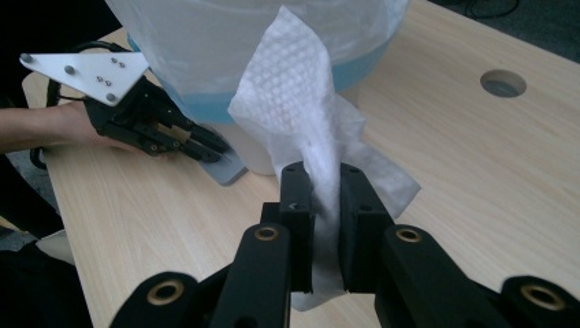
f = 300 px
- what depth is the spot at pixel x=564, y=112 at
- 32.6 centimeters
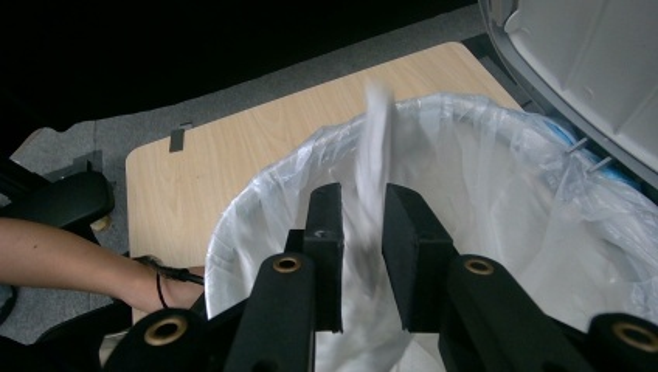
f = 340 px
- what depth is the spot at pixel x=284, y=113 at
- 54.6 centimeters
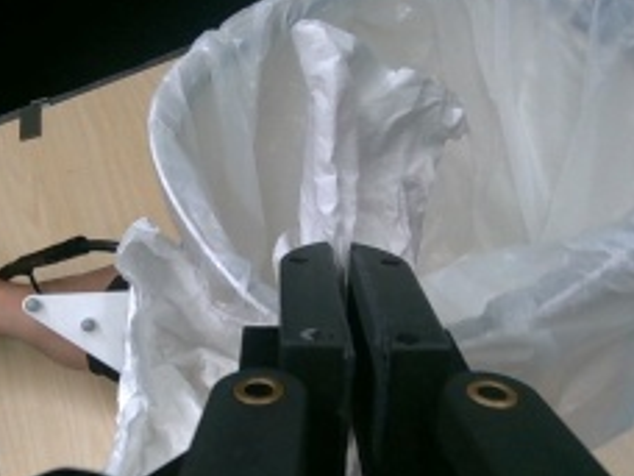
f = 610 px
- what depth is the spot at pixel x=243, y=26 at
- 26.7 centimeters
